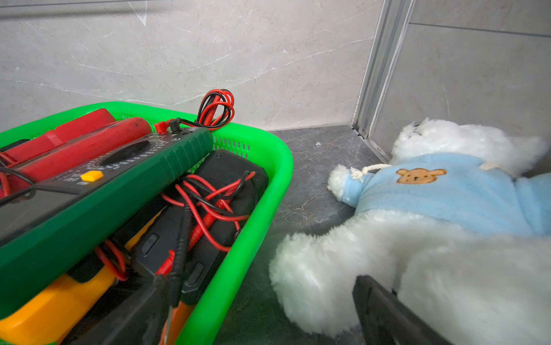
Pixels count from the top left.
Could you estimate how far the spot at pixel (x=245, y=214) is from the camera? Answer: 16.1 centimeters
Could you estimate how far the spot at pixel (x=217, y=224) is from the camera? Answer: 15.1 centimeters
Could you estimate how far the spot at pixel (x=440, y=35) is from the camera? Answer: 28.0 centimeters
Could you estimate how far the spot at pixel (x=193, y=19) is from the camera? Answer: 32.7 centimeters
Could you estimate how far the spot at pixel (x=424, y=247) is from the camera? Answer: 15.1 centimeters
